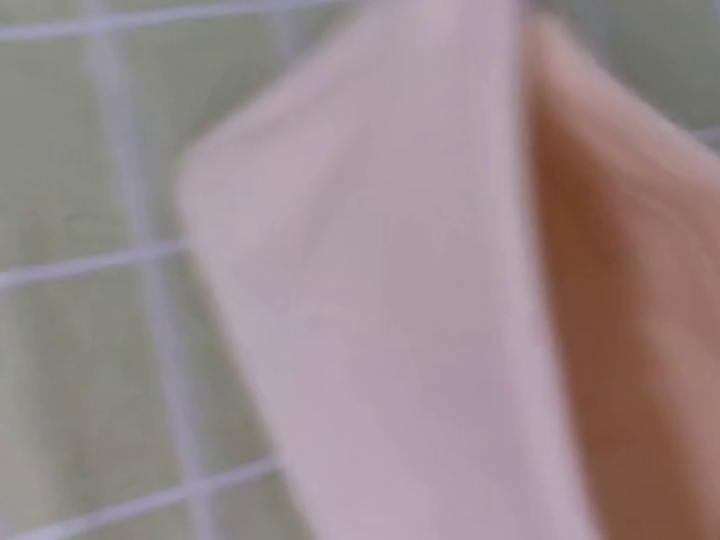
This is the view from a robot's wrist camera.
Question: How far are the spot at (178, 285) and the spot at (57, 82) from each other? Report lengths in cm. Just the number.
Answer: 4.6

Question: How much distance separates the camera from the spot at (137, 166)? Report lengths in cm. Just the number.
Answer: 25.3

Question: how far the spot at (55, 312) from the spot at (114, 532)
Report lengths in cm. Just the number.
Answer: 4.3

Question: depth of the spot at (149, 463)
Report lengths in cm. Just the number.
Answer: 24.4

Question: For this image, determine the depth of the spot at (55, 312). Report lengths in cm. Just the number.
Answer: 24.2

Question: Give the depth of the spot at (114, 532) relative to the camera. Report lengths in cm. Just the number.
Answer: 23.9

Question: Give the depth of the spot at (57, 82) relative to the camera. Report lengths in cm. Just the number.
Answer: 25.0

